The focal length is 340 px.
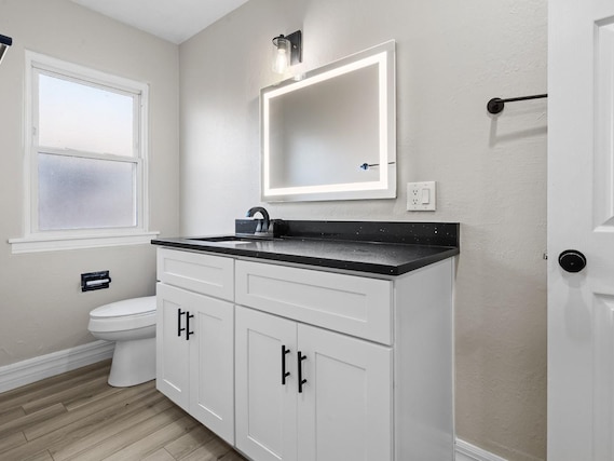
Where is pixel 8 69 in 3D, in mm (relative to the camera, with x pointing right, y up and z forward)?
(-1769, 954, 2079)

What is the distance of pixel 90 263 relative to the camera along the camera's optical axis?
96.5 inches

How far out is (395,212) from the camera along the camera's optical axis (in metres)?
1.54

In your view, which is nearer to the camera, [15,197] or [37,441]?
[37,441]

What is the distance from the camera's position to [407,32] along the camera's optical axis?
1.47 m

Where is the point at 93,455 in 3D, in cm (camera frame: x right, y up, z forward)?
(-93, -98, 152)

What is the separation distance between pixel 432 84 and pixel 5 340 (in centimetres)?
277

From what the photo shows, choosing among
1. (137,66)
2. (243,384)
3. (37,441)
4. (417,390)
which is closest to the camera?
(417,390)

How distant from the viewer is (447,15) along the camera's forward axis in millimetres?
1350

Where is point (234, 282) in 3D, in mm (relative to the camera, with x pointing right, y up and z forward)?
(-296, -213, 1408)

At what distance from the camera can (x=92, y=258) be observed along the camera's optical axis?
2.46 metres

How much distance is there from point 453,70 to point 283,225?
45.3 inches

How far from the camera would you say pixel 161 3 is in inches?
90.9

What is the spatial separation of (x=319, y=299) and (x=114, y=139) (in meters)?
2.31

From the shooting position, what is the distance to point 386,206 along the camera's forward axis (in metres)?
1.57

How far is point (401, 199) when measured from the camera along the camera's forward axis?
152cm

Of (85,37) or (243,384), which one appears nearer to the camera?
(243,384)

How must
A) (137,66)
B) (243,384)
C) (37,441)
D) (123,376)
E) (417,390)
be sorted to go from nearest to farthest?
(417,390), (243,384), (37,441), (123,376), (137,66)

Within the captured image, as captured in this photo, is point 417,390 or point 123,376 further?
point 123,376

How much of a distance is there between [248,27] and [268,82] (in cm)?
45

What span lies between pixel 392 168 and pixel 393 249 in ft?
1.35

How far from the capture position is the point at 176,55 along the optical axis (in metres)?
2.88

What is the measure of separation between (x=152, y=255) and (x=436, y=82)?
240 cm
